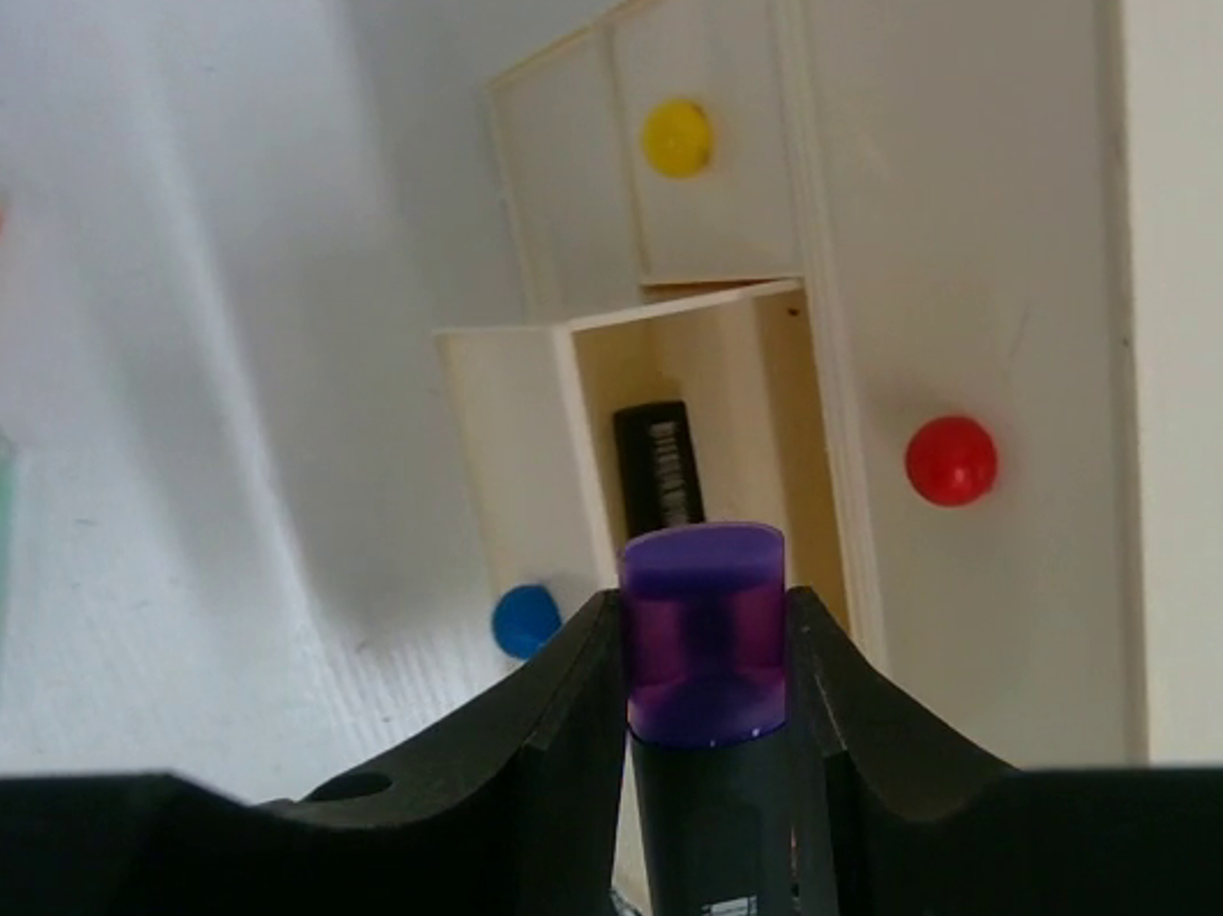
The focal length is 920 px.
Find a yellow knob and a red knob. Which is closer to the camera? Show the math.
Yellow knob: pixel (677, 130), depth: about 22.9 cm
Red knob: pixel (954, 453), depth: about 18.7 cm
Depths: 18.7 < 22.9
Closer to the camera: red knob
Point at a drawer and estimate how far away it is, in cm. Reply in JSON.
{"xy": [693, 42], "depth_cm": 22.3}
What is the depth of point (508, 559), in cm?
23.9
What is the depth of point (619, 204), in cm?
27.0
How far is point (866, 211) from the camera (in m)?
0.196
